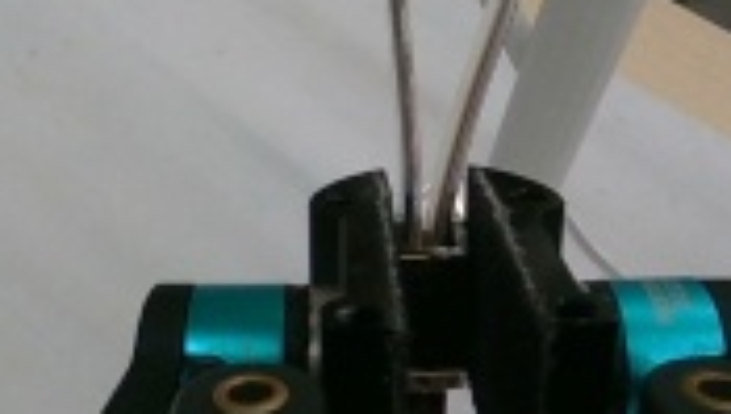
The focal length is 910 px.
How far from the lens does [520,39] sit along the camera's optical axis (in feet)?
0.662

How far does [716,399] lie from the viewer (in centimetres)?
7.1

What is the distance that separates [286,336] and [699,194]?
0.829ft

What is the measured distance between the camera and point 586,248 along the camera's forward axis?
0.936ft

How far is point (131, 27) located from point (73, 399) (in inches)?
5.57

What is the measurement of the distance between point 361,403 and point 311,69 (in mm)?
249

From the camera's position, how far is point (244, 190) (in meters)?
0.282

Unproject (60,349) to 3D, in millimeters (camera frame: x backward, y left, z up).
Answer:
(-242, 83, -38)

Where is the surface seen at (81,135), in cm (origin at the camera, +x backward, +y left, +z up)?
(-28.6, 9.1, 2.3)

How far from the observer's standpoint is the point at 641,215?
297mm

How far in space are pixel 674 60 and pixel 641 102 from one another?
0.175 ft

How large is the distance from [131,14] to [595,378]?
0.277m

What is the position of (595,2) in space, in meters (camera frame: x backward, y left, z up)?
(-0.180, -0.045, 0.040)

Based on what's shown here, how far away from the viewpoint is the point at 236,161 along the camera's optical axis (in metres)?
0.288

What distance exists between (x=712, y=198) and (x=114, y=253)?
7.62 inches

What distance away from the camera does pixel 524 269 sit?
88 millimetres

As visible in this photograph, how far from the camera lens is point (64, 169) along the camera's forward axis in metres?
0.277

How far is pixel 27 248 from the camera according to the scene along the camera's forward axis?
0.259 metres
